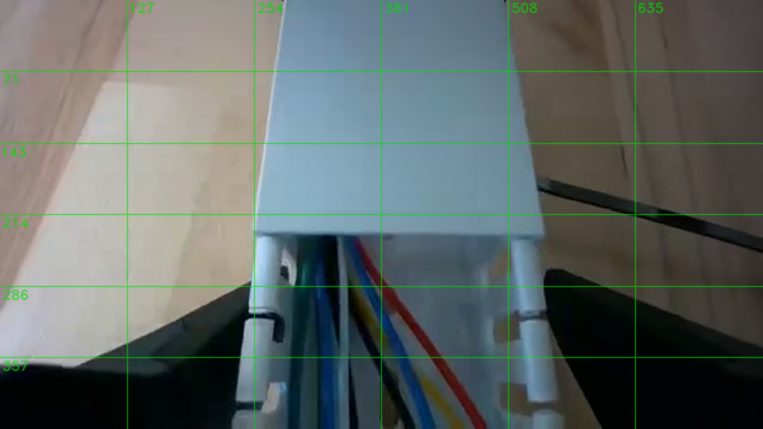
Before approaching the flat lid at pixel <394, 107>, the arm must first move 1 centimeter left and 5 centimeters up.
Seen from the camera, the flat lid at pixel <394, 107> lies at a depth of 9 centimeters.
